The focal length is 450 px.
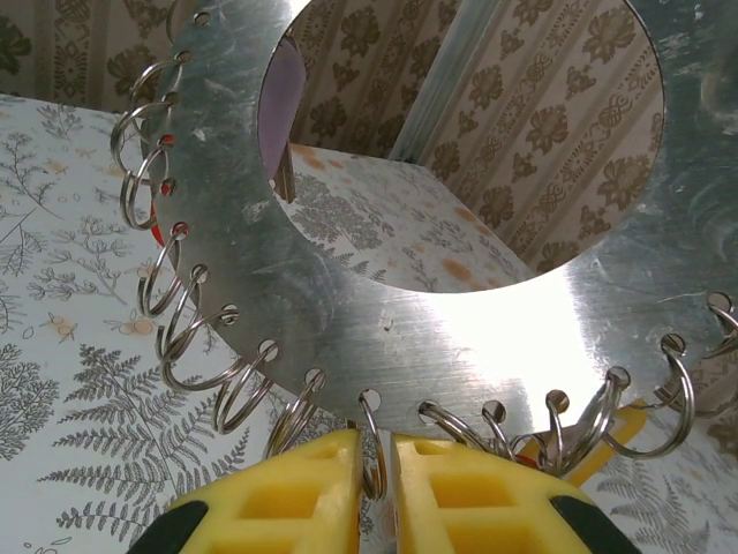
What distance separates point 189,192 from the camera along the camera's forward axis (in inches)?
3.96

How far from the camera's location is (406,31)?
27.63 inches

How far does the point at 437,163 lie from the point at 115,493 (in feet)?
2.374

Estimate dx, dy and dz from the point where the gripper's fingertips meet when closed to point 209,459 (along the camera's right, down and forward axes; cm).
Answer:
(-9.1, 6.5, 15.3)

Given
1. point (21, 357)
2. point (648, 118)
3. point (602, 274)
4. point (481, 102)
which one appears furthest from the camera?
point (481, 102)

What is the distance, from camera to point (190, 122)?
10.4 cm

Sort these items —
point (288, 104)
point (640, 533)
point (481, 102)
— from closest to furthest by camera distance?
1. point (288, 104)
2. point (640, 533)
3. point (481, 102)

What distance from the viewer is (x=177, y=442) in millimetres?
247

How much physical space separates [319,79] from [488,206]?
332 millimetres

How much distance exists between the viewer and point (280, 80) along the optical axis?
0.370 ft

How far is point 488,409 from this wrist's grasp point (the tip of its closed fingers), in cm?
2.6

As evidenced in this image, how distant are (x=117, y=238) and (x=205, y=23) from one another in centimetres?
28.9

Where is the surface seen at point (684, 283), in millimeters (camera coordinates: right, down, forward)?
(56, 1, 80)

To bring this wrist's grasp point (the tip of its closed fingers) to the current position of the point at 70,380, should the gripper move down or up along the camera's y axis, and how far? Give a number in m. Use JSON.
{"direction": "down", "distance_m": 0.022}

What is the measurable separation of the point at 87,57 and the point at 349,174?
343mm

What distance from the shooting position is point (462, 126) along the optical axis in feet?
2.542

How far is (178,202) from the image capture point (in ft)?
0.330

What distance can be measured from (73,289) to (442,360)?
300 mm

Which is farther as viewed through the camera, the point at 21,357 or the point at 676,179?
the point at 21,357

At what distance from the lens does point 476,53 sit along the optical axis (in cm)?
74.7

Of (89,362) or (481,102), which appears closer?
(89,362)

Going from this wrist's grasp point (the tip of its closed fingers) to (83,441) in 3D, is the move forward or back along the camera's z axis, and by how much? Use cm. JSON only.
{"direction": "forward", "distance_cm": 13.4}

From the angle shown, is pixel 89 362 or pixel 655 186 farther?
pixel 89 362

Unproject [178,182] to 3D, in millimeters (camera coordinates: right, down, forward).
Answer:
(-44, -21, 102)

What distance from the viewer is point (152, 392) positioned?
26.3 centimetres

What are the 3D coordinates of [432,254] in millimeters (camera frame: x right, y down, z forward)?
(74, -27, 548)

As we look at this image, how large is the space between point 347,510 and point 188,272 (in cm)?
6.0
